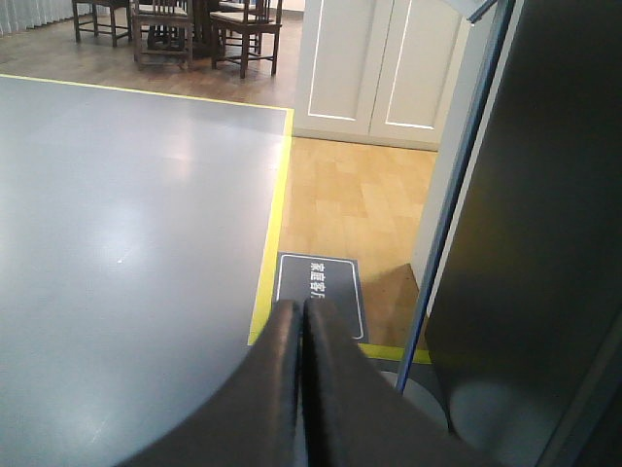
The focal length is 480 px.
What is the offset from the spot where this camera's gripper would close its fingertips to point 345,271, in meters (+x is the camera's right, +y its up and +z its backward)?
(0.165, -0.189, -1.635)

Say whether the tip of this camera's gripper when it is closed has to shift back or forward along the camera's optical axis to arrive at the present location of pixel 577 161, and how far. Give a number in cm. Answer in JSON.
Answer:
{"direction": "forward", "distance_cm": 64.7}

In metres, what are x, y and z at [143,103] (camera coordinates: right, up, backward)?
(-1.092, 0.757, -3.332)

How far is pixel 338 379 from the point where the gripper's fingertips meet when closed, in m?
0.04

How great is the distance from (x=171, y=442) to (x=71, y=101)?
365.2cm

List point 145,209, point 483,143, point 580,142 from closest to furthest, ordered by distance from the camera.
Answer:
1. point 580,142
2. point 483,143
3. point 145,209

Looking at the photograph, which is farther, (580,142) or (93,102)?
(93,102)

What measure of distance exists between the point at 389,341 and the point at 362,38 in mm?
2067

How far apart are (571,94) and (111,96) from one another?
3.24 meters

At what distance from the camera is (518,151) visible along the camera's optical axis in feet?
3.19

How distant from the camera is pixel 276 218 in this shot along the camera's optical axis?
6.681 feet

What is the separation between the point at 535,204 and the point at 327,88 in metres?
2.34

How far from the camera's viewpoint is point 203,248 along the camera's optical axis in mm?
1817

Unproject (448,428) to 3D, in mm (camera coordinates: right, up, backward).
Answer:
(364, -532, -1185)

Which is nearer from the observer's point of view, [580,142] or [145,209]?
[580,142]

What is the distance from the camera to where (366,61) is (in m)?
2.99

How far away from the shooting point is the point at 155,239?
1839 millimetres

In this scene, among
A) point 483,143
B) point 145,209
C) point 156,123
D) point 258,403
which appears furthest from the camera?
point 156,123

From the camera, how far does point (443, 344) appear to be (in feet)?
4.39

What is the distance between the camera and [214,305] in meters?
1.53

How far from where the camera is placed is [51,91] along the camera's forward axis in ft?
11.25

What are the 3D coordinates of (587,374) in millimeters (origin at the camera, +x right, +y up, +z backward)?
(413, -233, -692)

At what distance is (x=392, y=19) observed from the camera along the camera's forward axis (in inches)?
112.97

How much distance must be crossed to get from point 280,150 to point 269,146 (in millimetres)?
95

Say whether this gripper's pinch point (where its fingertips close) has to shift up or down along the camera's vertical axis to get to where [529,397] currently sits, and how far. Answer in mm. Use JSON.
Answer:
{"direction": "down", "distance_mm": 288}

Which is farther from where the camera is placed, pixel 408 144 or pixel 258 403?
pixel 408 144

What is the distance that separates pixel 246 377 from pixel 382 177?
8.347 ft
